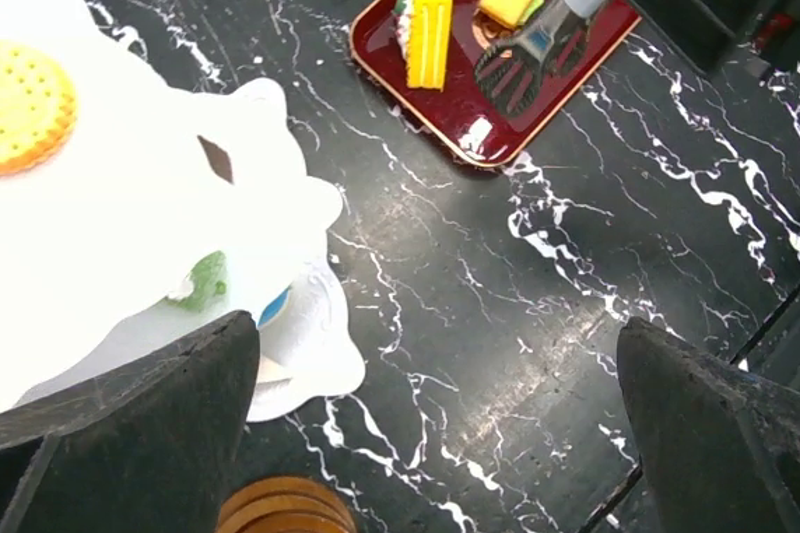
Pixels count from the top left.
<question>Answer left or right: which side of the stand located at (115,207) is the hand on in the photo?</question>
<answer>right</answer>
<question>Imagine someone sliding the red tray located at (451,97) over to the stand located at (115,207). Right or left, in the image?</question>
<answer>left</answer>
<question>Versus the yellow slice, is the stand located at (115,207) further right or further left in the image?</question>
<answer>left</answer>
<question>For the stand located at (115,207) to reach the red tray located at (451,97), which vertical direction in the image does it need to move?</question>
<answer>up</answer>
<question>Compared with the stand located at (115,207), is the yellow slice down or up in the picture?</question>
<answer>up</answer>
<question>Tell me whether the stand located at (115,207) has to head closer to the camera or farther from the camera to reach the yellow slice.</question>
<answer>farther</answer>
